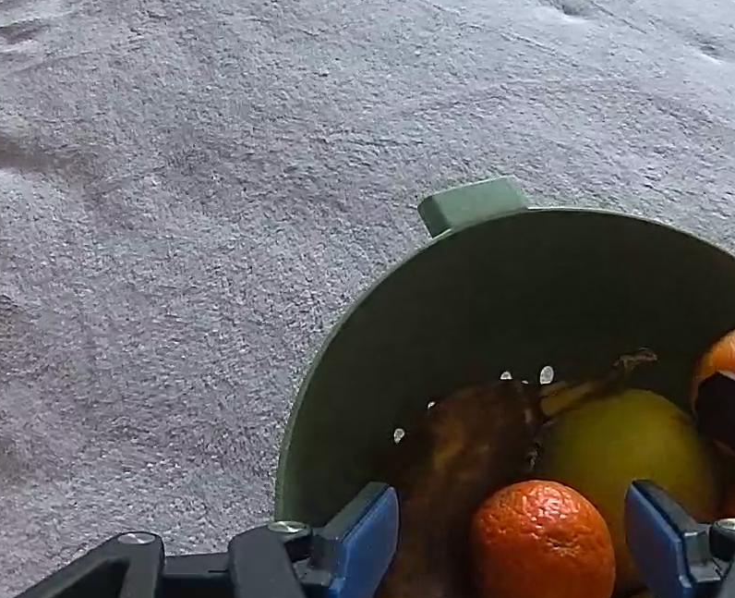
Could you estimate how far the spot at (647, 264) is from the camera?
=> 21.1 cm
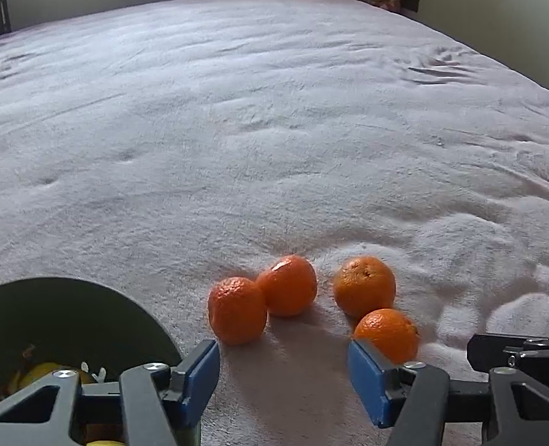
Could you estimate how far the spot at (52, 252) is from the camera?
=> 34.8 cm
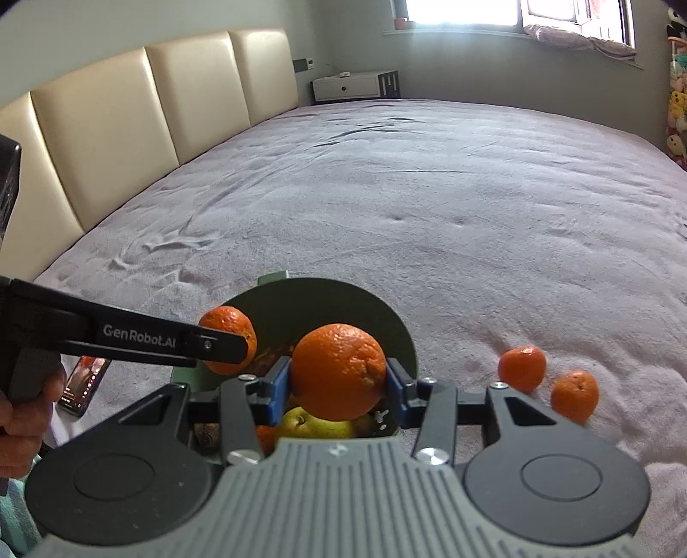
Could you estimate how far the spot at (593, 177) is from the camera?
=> 54.7 cm
